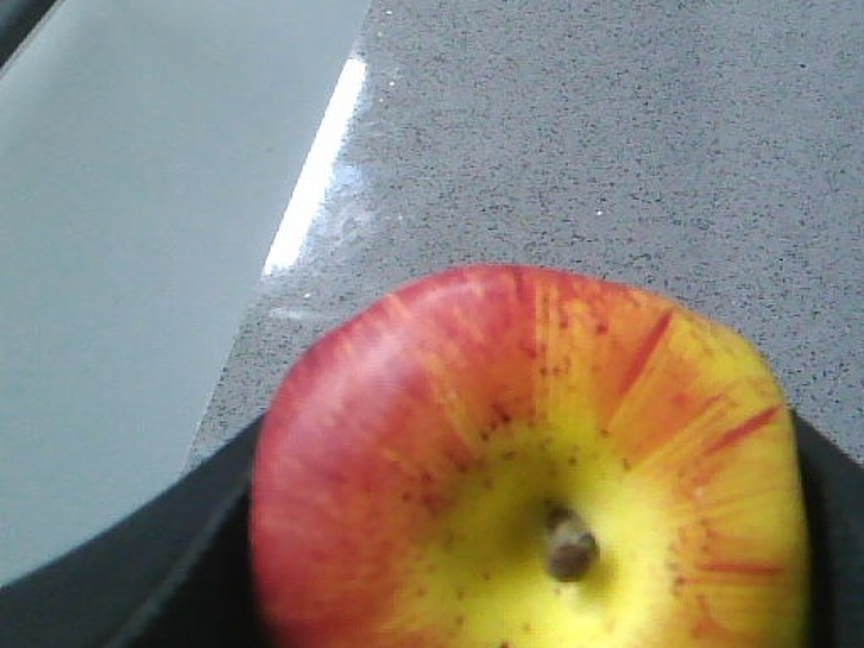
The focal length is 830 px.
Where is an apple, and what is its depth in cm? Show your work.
Location: (528, 477)
Opposite edges: (254, 477), (798, 477)
Span in pixels = 798 - 254 = 544 px
Real span ~ 5.7 cm
Distance = focal length * real span / span in pixels = 830 * 5.7 / 544 = 8.7 cm
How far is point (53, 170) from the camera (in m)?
1.78
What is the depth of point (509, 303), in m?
0.09
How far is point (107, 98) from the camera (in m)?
1.94
